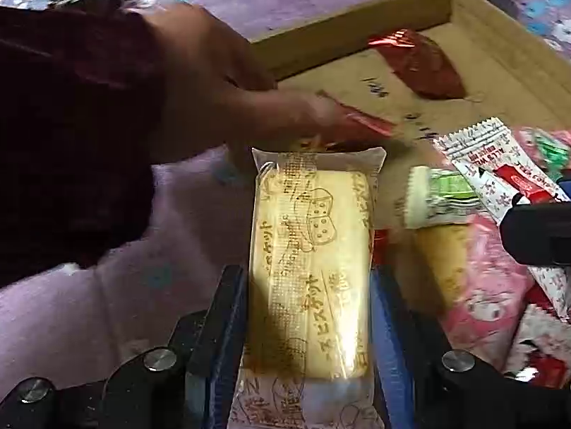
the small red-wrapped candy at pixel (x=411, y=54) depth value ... 0.26 m
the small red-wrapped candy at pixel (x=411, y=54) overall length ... 0.06 m
